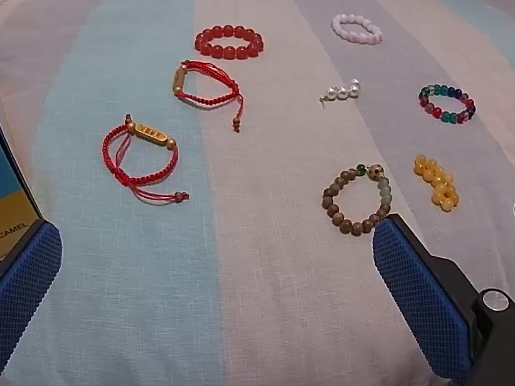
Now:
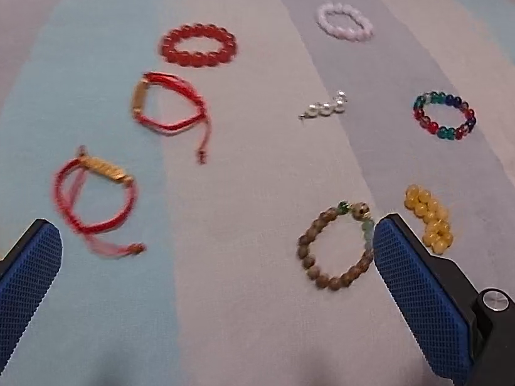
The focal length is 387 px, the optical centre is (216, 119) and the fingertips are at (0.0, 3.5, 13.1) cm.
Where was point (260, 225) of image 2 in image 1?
[288, 181]
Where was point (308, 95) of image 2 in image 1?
[327, 83]
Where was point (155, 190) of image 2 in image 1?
[194, 152]
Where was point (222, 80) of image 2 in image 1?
[251, 69]
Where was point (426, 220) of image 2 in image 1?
[434, 184]
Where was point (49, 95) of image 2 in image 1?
[95, 77]
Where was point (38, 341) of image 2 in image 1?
[85, 279]
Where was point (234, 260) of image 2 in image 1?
[267, 208]
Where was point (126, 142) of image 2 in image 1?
[168, 114]
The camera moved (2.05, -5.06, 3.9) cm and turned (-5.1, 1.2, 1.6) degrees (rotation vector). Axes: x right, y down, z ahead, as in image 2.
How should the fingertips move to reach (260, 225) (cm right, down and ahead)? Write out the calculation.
Same point in image 1: (288, 181)
Lens distortion: small
Corrected for the turn = (288, 181) rotated by (5.1, -1.2, -1.6) degrees = (280, 144)
Shift in y = 144 − 225 = -81 px
Pixels from centre = 144 − 119 = 25 px
Depth = (focal length × move down − pixels from centre × move ahead) ÷ shift = (387 × (-5.06) − 25 × 3.9) ÷ (-81) = (-1958.22 − 97.5) ÷ (-81) = -2055.72 ÷ (-81) = 25.4 cm
Right of the camera ≈ 2.9 cm
Down from the camera ≈ 7.2 cm
From the fingertips = (right, down, depth) − fingertips = (2.9, 7.2, 25.4) − (0.0, 3.5, 13.1) = (2.9, 3.7, 12.3) cm
Between the fingers? no
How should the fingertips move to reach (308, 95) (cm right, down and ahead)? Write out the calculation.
Same point in image 1: (327, 83)
Lens distortion: small
Corrected for the turn = (327, 83) rotated by (5.1, -1.2, -1.6) degrees = (318, 45)
Shift in y = 45 − 95 = -50 px
Pixels from centre = 45 − 119 = -74 px
Depth = (focal length × move down − pixels from centre × move ahead) ÷ shift = (387 × (-5.06) − (-74) × 3.9) ÷ (-50) = (-1958.22 − (-288.6)) ÷ (-50) = -1669.62 ÷ (-50) = 33.4 cm
Right of the camera ≈ 8.1 cm
Down from the camera ≈ -2.1 cm
From the fingertips = (right, down, depth) − fingertips = (8.1, -2.1, 33.4) − (0.0, 3.5, 13.1) = (8.1, -5.6, 20.3) cm
Between the fingers? no
